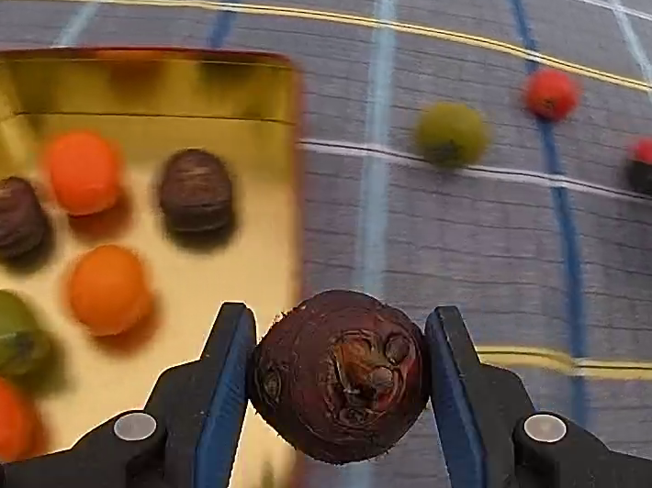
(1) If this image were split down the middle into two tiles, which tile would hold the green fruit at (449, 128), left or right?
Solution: right
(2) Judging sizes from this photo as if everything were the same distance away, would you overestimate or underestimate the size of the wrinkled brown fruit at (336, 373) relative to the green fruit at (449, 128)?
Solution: overestimate
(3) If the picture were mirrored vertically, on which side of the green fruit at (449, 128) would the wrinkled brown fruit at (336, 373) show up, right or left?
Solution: left
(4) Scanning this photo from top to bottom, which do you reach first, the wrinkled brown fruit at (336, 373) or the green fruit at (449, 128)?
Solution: the green fruit
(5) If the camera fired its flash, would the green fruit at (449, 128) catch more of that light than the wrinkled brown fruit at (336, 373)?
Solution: no
